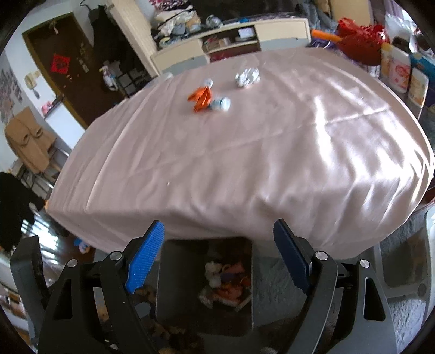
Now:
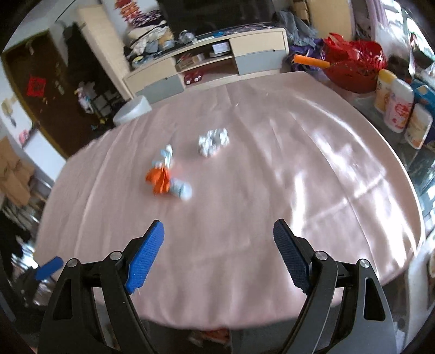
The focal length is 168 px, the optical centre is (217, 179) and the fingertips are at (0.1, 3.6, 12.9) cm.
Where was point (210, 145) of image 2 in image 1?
[245, 78]
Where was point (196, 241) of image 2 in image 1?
[234, 133]
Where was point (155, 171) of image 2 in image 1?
[199, 90]
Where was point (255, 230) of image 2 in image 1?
[286, 122]
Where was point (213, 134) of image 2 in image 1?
[248, 71]
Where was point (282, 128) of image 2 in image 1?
[303, 75]
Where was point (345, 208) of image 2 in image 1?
[358, 119]
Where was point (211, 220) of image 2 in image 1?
[247, 119]
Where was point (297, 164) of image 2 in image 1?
[316, 92]
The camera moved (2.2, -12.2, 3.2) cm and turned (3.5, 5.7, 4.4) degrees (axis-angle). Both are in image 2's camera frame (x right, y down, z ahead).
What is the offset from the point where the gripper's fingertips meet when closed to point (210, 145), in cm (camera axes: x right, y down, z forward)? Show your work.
In image 1: (245, 78)
Lens distortion: too large to triangulate
Depth ≈ 25.2 cm
Right of the camera = (x − centre x) × depth ÷ focal length = (210 − 217) × 25.2 ÷ 168 = -1.1 cm
Down from the camera = (y − centre y) × depth ÷ focal length = (145 − 179) × 25.2 ÷ 168 = -5.1 cm
From the fingertips = (right, down, depth) − fingertips = (-1.1, -5.1, 25.2) − (0.1, 3.6, 12.9) = (-1.2, -8.7, 12.3) cm
If I closed now, would that point be between the fingertips? no
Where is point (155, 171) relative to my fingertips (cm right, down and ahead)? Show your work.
In image 1: (199, 90)
Lens distortion: too large to triangulate
Depth ≈ 23.2 cm
Right of the camera ≈ -8.9 cm
Down from the camera ≈ -1.2 cm
From the fingertips = (right, down, depth) − fingertips = (-8.9, -1.2, 23.2) − (0.1, 3.6, 12.9) = (-9.0, -4.8, 10.3) cm
If I closed now, would that point be between the fingertips? no
